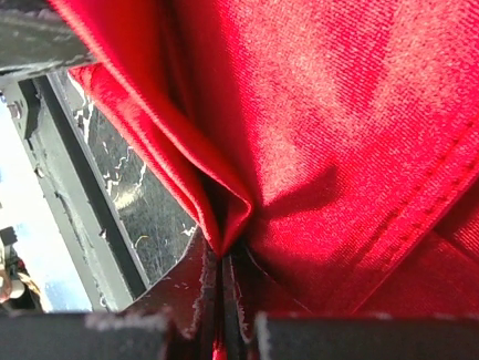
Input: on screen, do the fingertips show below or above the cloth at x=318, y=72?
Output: The fingertips appear below the cloth at x=318, y=72 in the shot.
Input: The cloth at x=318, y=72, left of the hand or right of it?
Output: The cloth at x=318, y=72? right.
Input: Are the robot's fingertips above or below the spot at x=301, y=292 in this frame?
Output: In the frame, the robot's fingertips are above the spot at x=301, y=292.
